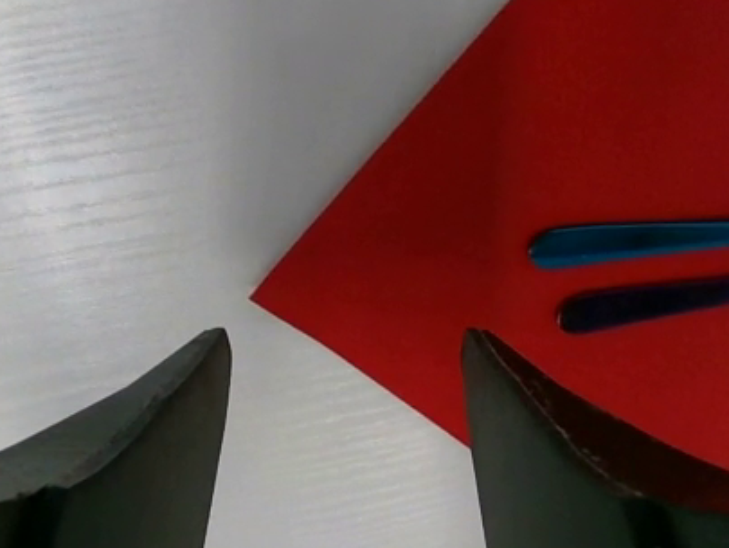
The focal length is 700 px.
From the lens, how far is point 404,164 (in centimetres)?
16.8

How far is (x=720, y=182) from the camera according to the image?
0.181m

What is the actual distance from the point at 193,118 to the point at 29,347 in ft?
0.243

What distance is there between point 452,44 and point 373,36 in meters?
0.018

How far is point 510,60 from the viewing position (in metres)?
0.160

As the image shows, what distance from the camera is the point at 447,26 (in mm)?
156

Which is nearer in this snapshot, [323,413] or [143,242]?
[143,242]

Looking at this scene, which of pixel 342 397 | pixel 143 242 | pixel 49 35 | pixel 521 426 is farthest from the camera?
pixel 342 397

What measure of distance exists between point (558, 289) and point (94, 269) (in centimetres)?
11.9

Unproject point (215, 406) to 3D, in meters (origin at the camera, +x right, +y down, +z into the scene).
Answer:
(-0.029, 0.025, 0.134)

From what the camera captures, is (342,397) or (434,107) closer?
(434,107)

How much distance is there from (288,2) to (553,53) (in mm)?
61

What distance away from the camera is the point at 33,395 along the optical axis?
183mm

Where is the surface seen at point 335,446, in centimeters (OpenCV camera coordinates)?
(-0.8, 4.9, 20.2)

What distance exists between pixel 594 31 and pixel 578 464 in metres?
0.114

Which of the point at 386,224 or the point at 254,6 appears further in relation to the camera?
the point at 386,224

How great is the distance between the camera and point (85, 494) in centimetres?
7.1

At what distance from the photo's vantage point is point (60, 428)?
0.303ft

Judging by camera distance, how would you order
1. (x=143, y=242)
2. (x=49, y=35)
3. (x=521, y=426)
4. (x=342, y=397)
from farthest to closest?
(x=342, y=397)
(x=143, y=242)
(x=49, y=35)
(x=521, y=426)

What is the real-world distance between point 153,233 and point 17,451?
0.089 m

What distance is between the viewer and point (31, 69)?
0.487 feet

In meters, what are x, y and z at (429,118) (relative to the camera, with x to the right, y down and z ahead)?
(0.015, -0.036, 0.163)

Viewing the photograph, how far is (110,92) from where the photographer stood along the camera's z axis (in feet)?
0.501
